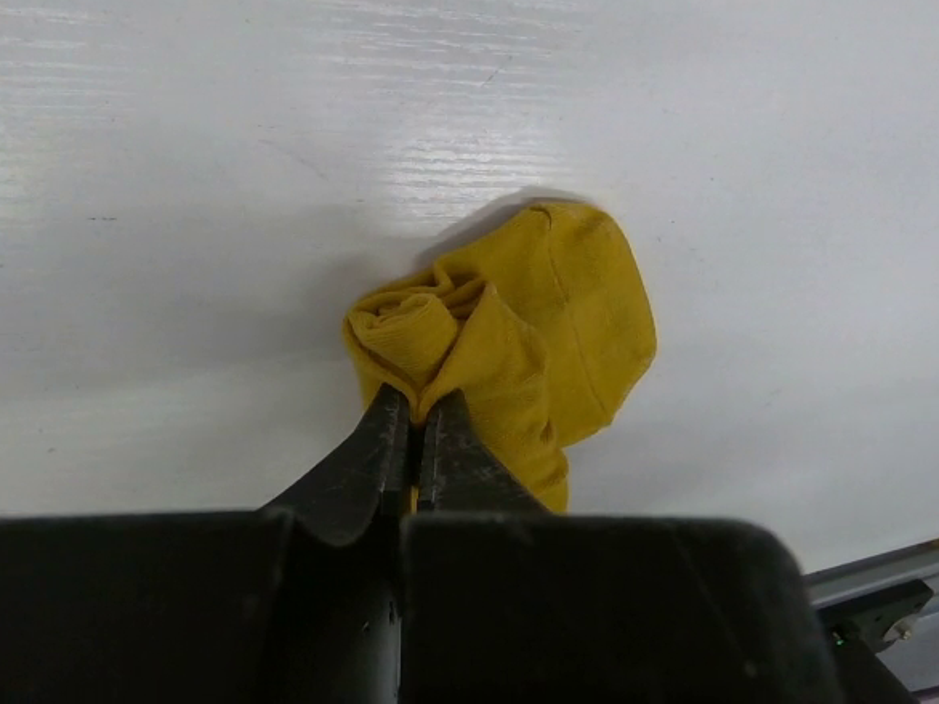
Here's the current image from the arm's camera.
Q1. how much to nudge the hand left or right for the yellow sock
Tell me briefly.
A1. Estimate: 0.03 m to the right.

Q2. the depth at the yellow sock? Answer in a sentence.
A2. The depth is 0.17 m.

